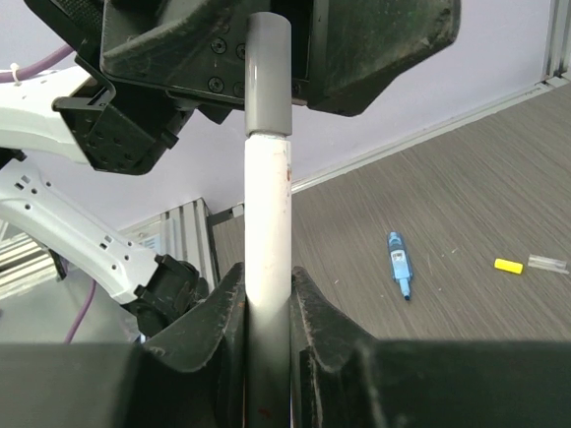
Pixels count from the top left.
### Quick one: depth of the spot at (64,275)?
0.794 meters.

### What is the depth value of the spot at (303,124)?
0.797 meters.

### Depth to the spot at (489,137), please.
0.719 meters.

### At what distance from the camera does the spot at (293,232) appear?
0.702 meters.

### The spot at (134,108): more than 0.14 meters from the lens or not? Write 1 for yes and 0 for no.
1

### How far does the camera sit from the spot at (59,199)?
0.456 meters.

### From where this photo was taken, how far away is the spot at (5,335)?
0.732 meters.

